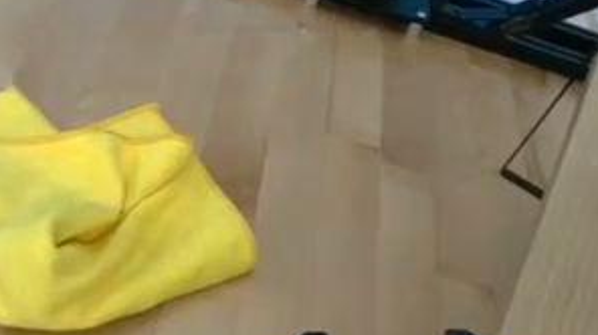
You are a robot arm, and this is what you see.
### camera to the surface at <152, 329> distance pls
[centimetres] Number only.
39.1

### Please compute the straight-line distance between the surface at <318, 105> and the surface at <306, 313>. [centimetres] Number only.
20.4

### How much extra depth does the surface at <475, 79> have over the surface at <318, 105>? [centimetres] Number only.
9.7

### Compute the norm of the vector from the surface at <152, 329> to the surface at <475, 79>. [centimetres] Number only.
42.4

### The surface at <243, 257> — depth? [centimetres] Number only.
42.4

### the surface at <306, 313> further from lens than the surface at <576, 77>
no

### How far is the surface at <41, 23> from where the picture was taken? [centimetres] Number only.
54.0

